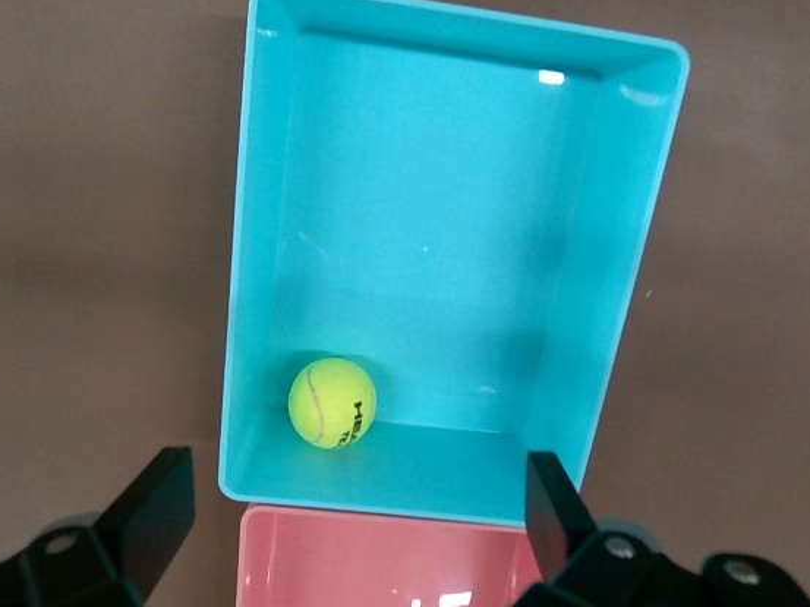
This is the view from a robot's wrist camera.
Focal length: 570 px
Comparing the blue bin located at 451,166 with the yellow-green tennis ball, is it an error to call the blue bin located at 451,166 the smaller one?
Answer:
yes
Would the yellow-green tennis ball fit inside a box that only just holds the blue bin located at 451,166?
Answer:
yes
